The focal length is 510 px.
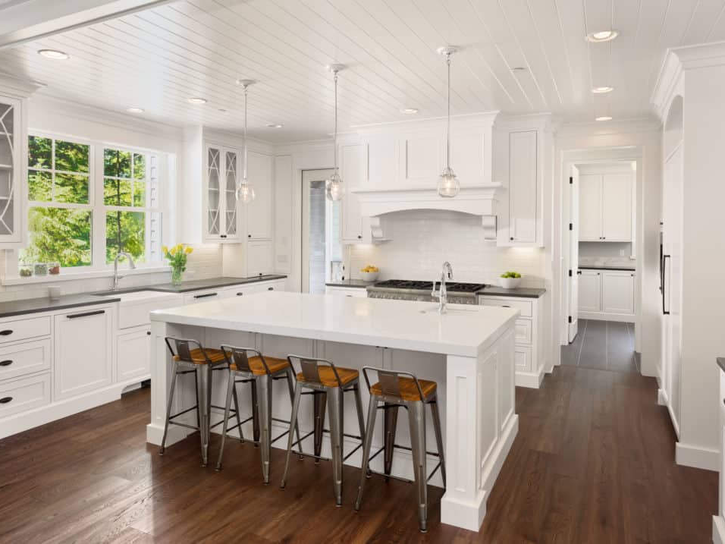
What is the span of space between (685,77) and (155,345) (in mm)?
4098

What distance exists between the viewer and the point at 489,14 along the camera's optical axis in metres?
2.87

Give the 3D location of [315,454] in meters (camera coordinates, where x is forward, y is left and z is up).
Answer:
(3.44, 0.31, -1.22)

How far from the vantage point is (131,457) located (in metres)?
3.49

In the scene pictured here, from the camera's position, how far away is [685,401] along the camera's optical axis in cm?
340

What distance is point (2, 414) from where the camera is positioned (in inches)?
151

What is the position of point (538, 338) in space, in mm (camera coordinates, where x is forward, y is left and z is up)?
(5172, -1781, -669)

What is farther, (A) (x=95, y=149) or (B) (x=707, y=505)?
(A) (x=95, y=149)

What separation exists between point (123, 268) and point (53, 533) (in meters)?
3.40

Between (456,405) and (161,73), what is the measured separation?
10.8ft

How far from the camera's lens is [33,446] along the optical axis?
3688mm

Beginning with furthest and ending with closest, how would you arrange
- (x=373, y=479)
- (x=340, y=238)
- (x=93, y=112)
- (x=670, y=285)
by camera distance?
(x=340, y=238) > (x=93, y=112) > (x=670, y=285) > (x=373, y=479)

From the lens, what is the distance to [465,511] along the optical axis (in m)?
2.68

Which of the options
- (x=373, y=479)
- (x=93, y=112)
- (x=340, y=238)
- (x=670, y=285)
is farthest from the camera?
(x=340, y=238)

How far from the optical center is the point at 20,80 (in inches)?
163

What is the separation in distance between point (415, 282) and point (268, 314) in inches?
115

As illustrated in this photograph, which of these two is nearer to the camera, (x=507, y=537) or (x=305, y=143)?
(x=507, y=537)

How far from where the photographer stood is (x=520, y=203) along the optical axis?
17.9 feet

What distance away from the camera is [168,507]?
9.35 feet

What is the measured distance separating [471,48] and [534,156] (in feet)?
7.38

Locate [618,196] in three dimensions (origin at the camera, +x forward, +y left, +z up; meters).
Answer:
(8.74, -4.40, 1.29)

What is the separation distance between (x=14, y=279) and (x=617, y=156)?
621 centimetres

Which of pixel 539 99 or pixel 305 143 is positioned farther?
pixel 305 143
